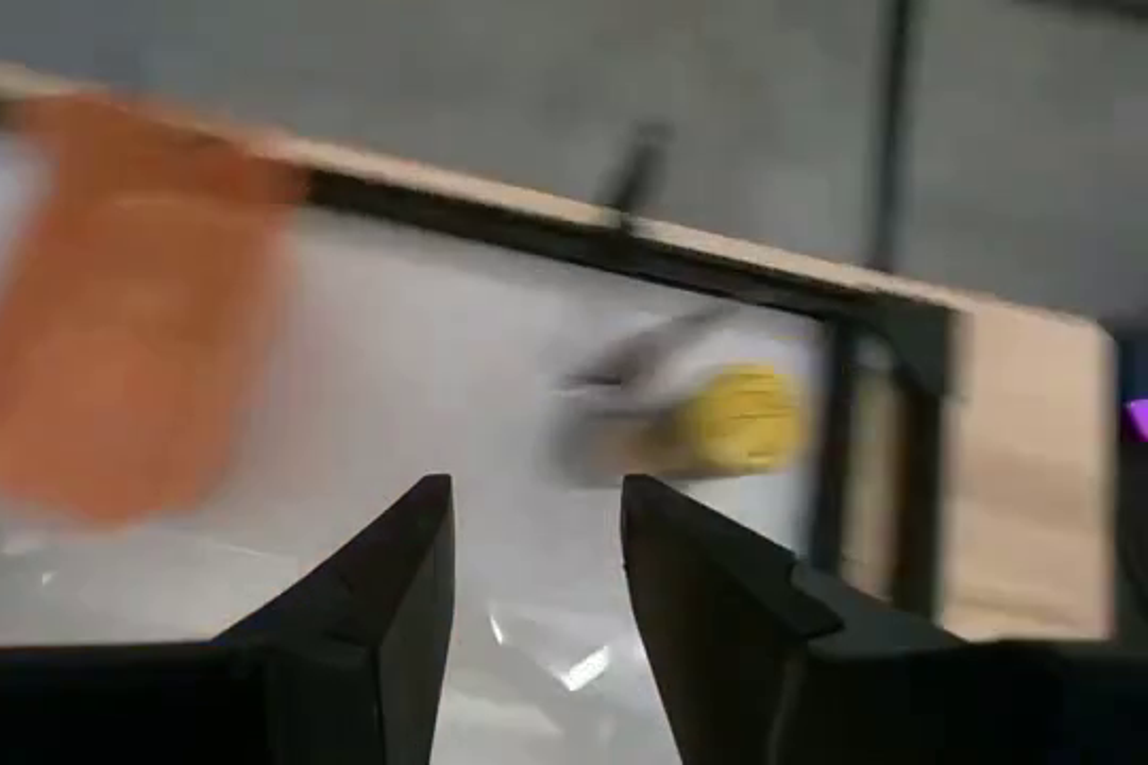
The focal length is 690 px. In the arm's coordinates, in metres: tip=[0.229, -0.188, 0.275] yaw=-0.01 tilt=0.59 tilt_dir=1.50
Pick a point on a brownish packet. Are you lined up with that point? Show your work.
Brownish packet: at (77, 421)
Spot straight below the gripper: (479, 534)
Offset right in the image ≈ -0.224 m
Offset up in the image ≈ 0.060 m
Image right, in the arm's axes = (cos(yaw), sin(yaw)) = (cos(-0.01), sin(-0.01)) = (1.000, -0.010)
Image up, in the arm's axes = (-sin(yaw), cos(yaw)) = (0.010, 1.000)
Move = offset right × image right + offset up × image up = -0.224 × (1.000, -0.010) + 0.060 × (0.010, 1.000) = (-0.223, 0.062) m
Goal = tip + move = (0.229, -0.188) + (-0.223, 0.062) = (0.006, -0.126) m
Length of the move = √((-0.223)² + 0.062²) = 0.231 m
Lined up (within 0.02 m)? 0.231 ≥ 0.02, so no
